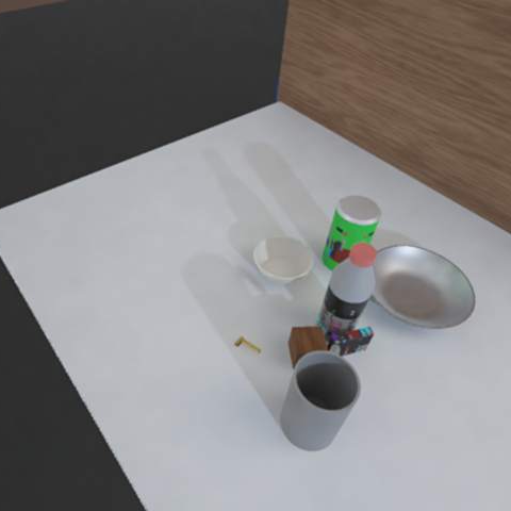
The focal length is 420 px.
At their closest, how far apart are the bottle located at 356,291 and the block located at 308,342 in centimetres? 1.1
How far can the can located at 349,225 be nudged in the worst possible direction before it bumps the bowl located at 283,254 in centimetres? 2.7
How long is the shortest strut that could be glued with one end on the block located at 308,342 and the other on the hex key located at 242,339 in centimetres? 4.1
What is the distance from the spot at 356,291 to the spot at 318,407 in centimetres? 15.7
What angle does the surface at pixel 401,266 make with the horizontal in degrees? 30
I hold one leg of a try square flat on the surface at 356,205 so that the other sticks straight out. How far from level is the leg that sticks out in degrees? 90
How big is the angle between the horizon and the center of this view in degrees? 47
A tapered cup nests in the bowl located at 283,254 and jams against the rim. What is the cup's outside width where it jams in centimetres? 8.8
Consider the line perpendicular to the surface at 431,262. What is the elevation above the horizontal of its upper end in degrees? 43
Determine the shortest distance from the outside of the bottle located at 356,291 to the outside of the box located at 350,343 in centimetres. 0.6
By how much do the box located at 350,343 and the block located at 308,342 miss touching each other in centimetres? 0.9
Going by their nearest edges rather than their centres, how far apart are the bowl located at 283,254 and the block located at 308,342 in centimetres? 8.8
